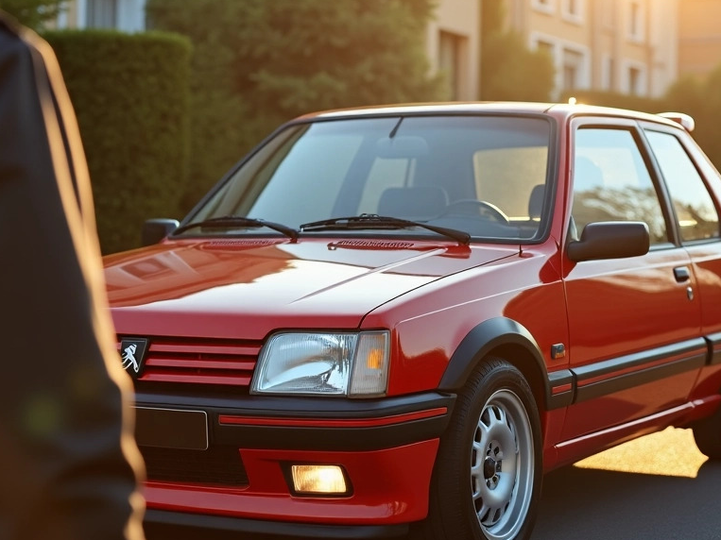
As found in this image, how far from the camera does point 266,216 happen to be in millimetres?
6526

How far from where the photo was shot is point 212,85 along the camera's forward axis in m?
21.8

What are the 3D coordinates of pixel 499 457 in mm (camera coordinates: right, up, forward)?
(496, -670, 5380)

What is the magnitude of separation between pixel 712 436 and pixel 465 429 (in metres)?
2.89

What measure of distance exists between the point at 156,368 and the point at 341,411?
0.67 m

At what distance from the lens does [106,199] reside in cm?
1830

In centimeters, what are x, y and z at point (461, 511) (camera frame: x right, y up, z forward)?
(34, -81, 504)

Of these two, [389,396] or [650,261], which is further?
[650,261]

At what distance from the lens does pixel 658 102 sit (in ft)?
145

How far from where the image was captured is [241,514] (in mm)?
4886

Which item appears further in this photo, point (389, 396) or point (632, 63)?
point (632, 63)

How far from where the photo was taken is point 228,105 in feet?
70.4

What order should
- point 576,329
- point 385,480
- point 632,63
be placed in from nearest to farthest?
point 385,480, point 576,329, point 632,63

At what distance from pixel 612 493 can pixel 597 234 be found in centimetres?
152

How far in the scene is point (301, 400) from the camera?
15.9ft

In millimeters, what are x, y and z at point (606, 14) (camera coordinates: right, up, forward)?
(8467, 8812, 51521)

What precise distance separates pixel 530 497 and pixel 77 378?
414cm

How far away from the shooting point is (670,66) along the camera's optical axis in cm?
6053

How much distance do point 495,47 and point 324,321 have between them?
35174mm

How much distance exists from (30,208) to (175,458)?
140 inches

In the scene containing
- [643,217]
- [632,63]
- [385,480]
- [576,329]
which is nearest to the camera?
[385,480]

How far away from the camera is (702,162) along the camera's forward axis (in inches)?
316
